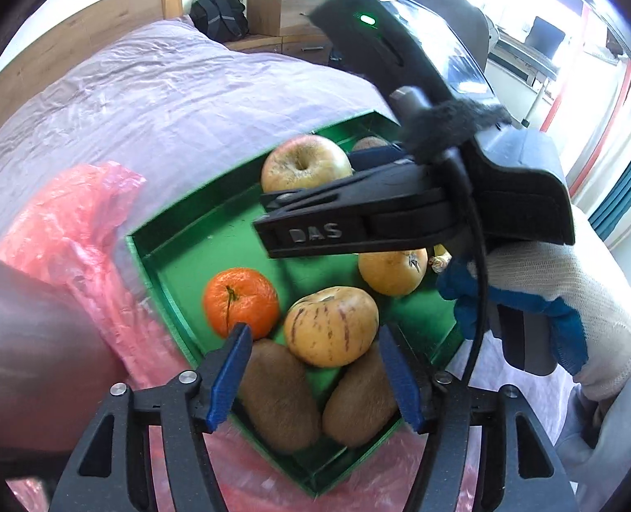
Q: Which one is less deep in the scene, the surface at [371, 267] or the striped melon at [331, 327]?
A: striped melon at [331, 327]
Q: Between the surface at [174, 381] and the yellow fruit at [392, 273], how much farther out is the latter, in cm? Leave out the unit.
A: 8.5
Q: Determine whether the surface at [266, 357] is positioned farther from the camera than the surface at [162, 419]. Reply YES or NO.
A: YES
Q: Looking at this photo, what's the depth of the surface at [206, 394], in cm? Leave out the unit.
A: 6.7
Q: how far away is the surface at [125, 128] from the camera in this shot
Report lengths in cm. Leave out the unit.
A: 27.8
